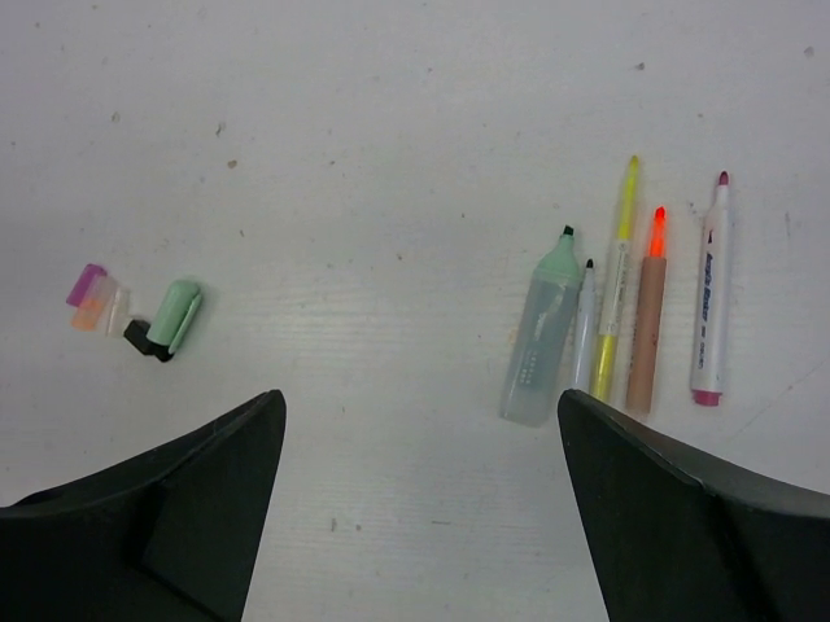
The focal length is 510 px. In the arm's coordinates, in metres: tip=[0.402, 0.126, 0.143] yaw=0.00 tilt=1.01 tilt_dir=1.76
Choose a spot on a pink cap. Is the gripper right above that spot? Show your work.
Pink cap: at (704, 398)
Where the gripper would land: (491, 376)
Gap right in the image ≈ 0.101 m
Gap up in the image ≈ -0.010 m
Image right, in the arm's axes = (cos(yaw), sin(yaw)) = (cos(0.00), sin(0.00)) = (1.000, 0.000)
Image up, in the arm's axes = (-sin(yaw), cos(yaw)) = (0.000, 1.000)
Move = gap right × image right + gap up × image up = 0.101 × (1.000, 0.000) + (-0.010) × (0.000, 1.000) = (0.101, -0.010) m
Goal = tip + move = (0.402, 0.126) + (0.101, -0.010) = (0.503, 0.116) m
Length of the move = √(0.101² + (-0.010)²) = 0.101 m
Lined up (within 0.02 m)? 0.101 ≥ 0.02, so no
